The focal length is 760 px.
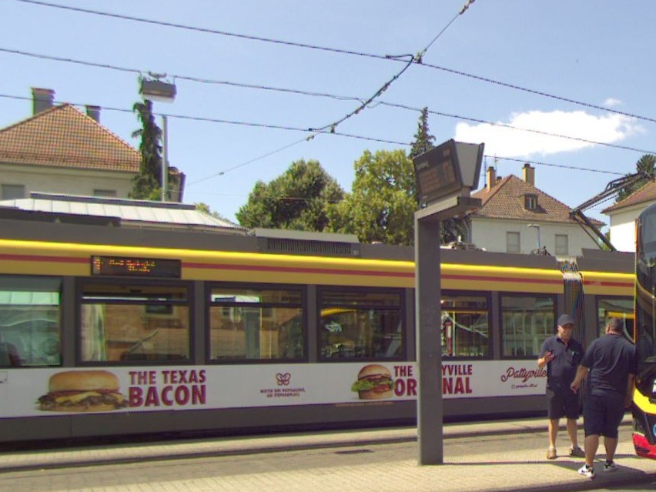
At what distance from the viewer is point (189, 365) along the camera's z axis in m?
12.3

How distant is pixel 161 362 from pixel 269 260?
2.27m

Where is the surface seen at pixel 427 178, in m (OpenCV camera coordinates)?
(1.11, -0.73, 8.49)

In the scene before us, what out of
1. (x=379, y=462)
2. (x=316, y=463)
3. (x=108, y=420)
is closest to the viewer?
(x=379, y=462)

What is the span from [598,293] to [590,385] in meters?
8.34

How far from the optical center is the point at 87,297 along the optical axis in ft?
39.4

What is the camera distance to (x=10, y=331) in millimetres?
11684

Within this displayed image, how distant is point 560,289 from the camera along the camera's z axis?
1480 centimetres

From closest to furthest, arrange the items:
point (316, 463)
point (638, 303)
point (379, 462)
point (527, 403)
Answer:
point (638, 303) → point (379, 462) → point (316, 463) → point (527, 403)

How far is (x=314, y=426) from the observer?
1382 centimetres

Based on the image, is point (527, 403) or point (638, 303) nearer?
point (638, 303)

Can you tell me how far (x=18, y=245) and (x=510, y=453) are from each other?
754 centimetres

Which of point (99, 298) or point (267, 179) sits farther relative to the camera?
point (267, 179)

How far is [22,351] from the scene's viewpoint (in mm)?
11716

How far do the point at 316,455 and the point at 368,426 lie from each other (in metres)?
2.49

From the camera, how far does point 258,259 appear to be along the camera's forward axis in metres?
12.9

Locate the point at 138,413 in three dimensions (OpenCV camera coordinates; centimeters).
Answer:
(-278, 243, 1203)

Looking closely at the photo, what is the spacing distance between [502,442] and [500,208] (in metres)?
48.5

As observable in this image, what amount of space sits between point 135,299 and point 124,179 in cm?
3127

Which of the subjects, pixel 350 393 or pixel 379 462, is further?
pixel 350 393

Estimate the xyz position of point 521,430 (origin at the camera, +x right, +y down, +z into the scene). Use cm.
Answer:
(320, 294, 1216)

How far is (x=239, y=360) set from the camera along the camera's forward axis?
1258 centimetres

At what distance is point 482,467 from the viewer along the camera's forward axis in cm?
783
